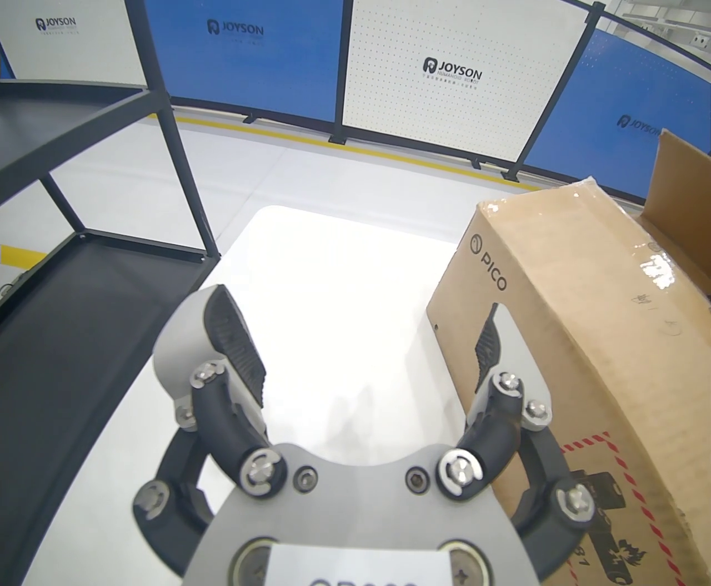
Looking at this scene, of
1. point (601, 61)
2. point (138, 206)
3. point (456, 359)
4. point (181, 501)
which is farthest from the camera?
point (601, 61)

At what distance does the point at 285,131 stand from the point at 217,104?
56.3 centimetres

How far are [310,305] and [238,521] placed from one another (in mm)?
299

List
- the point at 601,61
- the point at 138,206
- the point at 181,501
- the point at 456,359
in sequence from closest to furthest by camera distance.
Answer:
the point at 181,501 → the point at 456,359 → the point at 138,206 → the point at 601,61

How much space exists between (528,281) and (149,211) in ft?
5.387

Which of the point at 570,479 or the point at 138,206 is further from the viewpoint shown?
the point at 138,206

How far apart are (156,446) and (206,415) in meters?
0.230

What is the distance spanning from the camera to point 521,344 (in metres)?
0.098

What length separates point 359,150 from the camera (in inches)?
83.27

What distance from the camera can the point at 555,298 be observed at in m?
0.175

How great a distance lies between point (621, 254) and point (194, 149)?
227.8 cm

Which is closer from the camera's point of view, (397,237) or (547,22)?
(397,237)

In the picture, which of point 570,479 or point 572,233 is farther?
point 572,233

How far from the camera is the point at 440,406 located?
283 mm

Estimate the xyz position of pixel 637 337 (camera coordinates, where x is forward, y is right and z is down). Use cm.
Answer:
(15.3, 17.1, 2.8)

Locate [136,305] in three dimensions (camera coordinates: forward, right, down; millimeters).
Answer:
(530, -469, 26)

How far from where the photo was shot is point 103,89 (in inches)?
14.30

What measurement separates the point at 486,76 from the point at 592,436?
2369 mm

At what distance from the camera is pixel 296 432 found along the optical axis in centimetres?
24.9

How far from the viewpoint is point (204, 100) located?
6.588 ft

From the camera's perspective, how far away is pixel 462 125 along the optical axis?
6.543 ft

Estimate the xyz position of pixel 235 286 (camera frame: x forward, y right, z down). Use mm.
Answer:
(347, -167, -9)

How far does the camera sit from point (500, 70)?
1.713 m
